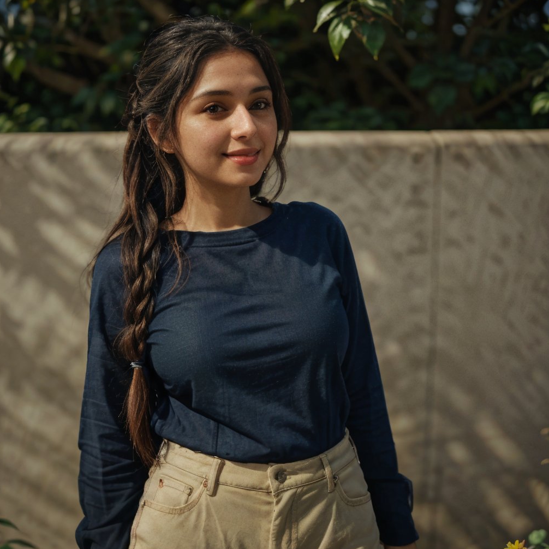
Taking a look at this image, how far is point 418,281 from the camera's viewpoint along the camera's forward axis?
7.70ft

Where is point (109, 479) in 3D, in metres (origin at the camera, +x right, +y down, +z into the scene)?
(-0.38, 0.47, 1.59)

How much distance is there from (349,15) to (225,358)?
4.26ft

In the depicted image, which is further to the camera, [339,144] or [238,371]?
[339,144]

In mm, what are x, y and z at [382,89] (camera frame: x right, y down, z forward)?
(537, -921, 3459)

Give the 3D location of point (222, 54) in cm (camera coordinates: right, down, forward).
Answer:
(-12, -49, 154)

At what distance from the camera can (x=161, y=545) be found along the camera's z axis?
4.83ft

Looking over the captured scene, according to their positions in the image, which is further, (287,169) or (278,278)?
(287,169)

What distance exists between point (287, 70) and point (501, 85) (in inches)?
41.2

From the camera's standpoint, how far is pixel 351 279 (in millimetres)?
1636

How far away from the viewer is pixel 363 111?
298 cm

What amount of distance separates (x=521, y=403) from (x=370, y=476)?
975 millimetres

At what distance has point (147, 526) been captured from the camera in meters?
1.50

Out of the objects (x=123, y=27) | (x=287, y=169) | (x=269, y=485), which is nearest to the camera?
(x=269, y=485)

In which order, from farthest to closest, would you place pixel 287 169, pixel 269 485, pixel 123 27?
pixel 123 27
pixel 287 169
pixel 269 485

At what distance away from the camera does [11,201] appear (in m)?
2.24

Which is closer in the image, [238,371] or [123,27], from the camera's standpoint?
[238,371]

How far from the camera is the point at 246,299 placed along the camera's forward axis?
150 centimetres

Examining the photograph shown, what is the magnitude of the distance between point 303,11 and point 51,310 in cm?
177

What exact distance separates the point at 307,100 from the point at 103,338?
1.95 meters

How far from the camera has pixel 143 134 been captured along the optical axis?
169cm

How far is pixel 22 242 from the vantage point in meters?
2.26

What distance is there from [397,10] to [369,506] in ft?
6.63
